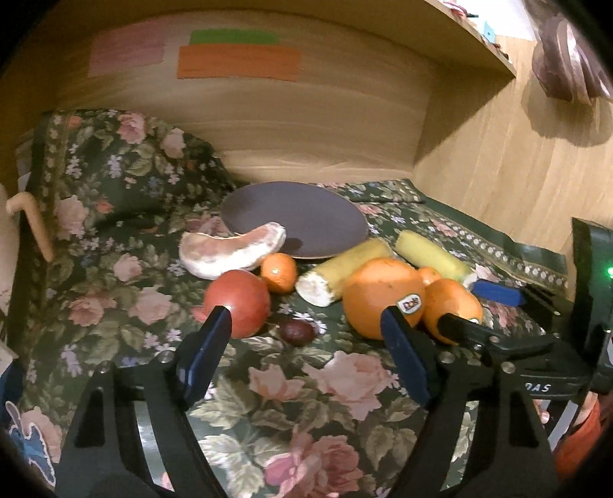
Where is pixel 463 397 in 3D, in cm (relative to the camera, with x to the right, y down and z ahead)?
(4.6, 4.3, 4.6)

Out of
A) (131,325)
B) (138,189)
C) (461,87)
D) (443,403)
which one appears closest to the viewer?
(443,403)

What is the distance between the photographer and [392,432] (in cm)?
11.0

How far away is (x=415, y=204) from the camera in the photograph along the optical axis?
46.6cm

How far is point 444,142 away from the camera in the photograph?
0.409 meters

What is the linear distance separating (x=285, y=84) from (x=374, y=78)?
0.180m

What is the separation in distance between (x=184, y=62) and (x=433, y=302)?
0.457 m

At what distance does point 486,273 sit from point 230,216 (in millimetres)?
369

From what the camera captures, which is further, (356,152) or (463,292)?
(356,152)

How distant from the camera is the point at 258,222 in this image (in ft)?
0.977

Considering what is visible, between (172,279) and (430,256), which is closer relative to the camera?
(172,279)

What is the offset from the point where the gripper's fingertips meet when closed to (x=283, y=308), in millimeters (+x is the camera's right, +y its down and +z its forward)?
(-19, 18, 66)

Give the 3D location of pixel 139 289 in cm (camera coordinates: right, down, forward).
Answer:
(-15.7, 3.9, 17.9)

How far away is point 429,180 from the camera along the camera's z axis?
18.63 inches

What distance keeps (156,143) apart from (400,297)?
1.047 ft

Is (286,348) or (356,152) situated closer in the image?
(286,348)

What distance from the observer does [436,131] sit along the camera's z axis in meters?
0.421

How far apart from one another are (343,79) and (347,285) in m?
0.383

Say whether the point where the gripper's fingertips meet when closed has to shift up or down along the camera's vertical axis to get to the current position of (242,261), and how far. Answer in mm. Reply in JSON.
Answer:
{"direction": "up", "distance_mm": 23}

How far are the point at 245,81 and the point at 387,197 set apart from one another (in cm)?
34.0

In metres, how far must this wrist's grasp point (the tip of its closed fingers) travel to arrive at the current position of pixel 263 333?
0.062

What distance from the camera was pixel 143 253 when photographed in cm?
21.8

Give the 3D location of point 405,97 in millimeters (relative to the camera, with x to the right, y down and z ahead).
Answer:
(215, -324, 401)

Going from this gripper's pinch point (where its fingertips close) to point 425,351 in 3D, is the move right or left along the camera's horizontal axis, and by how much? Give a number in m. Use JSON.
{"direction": "right", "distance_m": 0.043}

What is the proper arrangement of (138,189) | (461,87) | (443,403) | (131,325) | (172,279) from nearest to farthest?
(443,403), (131,325), (172,279), (138,189), (461,87)

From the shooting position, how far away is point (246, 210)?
309mm

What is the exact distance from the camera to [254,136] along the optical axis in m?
0.374
